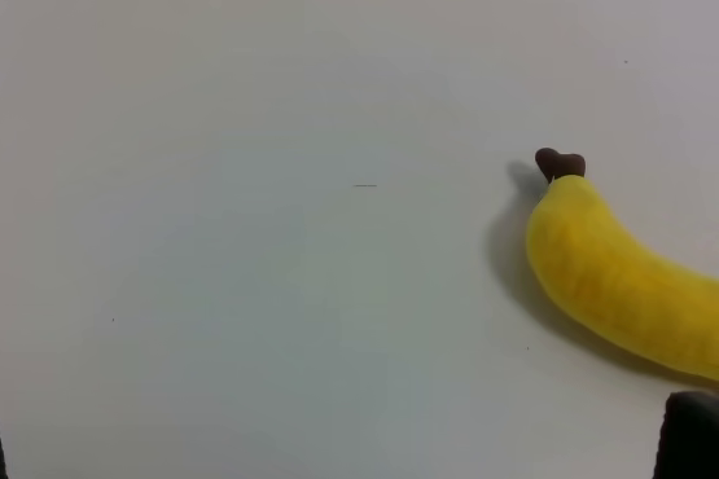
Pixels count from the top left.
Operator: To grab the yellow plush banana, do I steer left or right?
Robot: right
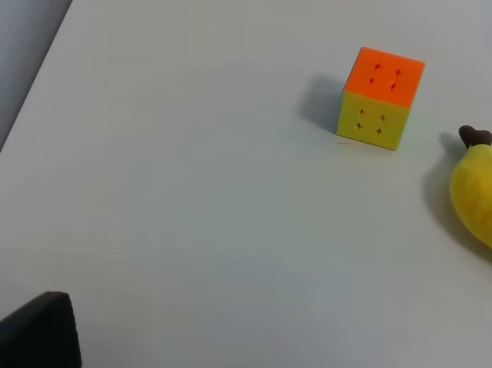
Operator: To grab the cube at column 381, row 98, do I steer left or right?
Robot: right
